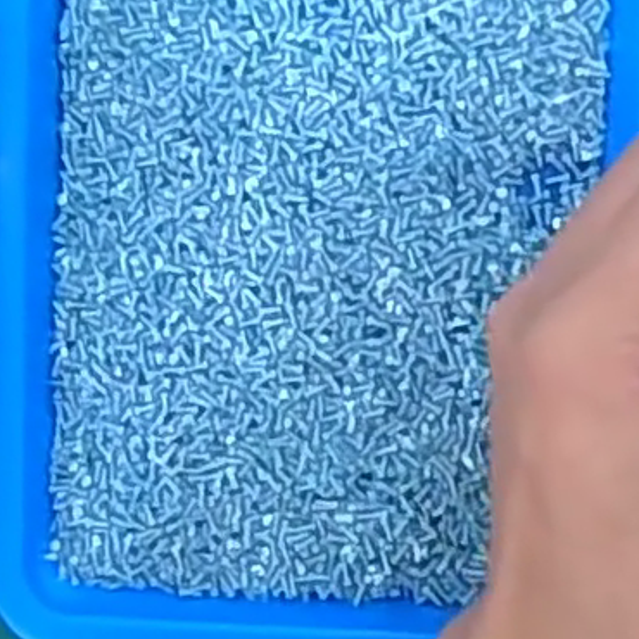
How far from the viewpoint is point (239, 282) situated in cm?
29.3

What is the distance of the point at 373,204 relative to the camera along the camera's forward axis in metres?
0.294

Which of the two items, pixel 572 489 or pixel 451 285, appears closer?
pixel 572 489

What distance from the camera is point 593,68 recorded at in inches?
11.30

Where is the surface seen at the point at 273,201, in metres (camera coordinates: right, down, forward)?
(-0.012, -0.032, 0.293)

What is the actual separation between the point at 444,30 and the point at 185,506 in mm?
144

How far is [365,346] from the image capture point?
29.3cm

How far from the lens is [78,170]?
0.962 feet

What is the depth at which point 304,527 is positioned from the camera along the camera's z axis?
29.5 cm

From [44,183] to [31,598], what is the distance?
11.0 cm

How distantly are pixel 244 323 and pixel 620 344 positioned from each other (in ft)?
0.399

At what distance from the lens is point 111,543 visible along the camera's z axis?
298 millimetres

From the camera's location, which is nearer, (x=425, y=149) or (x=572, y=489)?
(x=572, y=489)

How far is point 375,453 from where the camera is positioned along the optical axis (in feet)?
0.962

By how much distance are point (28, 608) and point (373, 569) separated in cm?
9.2

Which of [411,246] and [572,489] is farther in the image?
[411,246]

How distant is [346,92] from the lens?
29.3 cm

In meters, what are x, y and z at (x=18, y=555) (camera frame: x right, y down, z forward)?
(-0.080, 0.062, 0.287)

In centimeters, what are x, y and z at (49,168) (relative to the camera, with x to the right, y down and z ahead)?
(-7.3, -4.1, 29.0)

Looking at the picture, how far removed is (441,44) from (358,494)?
121mm

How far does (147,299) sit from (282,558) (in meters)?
0.078
